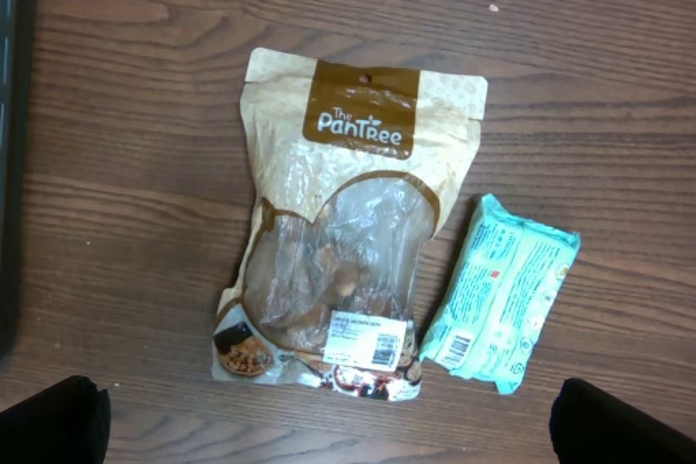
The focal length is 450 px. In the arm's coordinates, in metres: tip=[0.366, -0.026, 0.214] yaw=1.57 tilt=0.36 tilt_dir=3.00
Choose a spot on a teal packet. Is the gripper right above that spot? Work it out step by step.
Teal packet: at (519, 253)
Spot straight below the gripper: (300, 267)
Offset right in the picture ≈ 0.145 m
Offset up in the picture ≈ 0.010 m
Picture right, in the arm's axes = (cos(yaw), sin(yaw)) = (cos(1.57), sin(1.57)) = (0.001, 1.000)
Picture up, in the arm's axes = (-sin(yaw), cos(yaw)) = (-1.000, 0.001)
Move = offset right × picture right + offset up × picture up = 0.145 × (0.001, 1.000) + 0.010 × (-1.000, 0.001) = (-0.010, 0.145) m
Target = tip + move = (0.366, -0.026) + (-0.010, 0.145) = (0.356, 0.119) m
Length of the move = √((-0.010)² + 0.145²) = 0.145 m
Lined up (within 0.02 m)? 0.145 ≥ 0.02, so no
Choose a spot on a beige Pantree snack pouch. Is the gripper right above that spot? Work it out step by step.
Beige Pantree snack pouch: at (363, 134)
Spot straight below the gripper: (300, 267)
Offset right in the picture ≈ 0.040 m
Offset up in the picture ≈ 0.086 m
Picture right, in the arm's axes = (cos(yaw), sin(yaw)) = (cos(1.57), sin(1.57)) = (0.001, 1.000)
Picture up, in the arm's axes = (-sin(yaw), cos(yaw)) = (-1.000, 0.001)
Move = offset right × picture right + offset up × picture up = 0.040 × (0.001, 1.000) + 0.086 × (-1.000, 0.001) = (-0.086, 0.040) m
Target = tip + move = (0.366, -0.026) + (-0.086, 0.040) = (0.280, 0.014) m
Length of the move = √((-0.086)² + 0.040²) = 0.095 m
Lined up (within 0.02 m)? 0.095 ≥ 0.02, so no
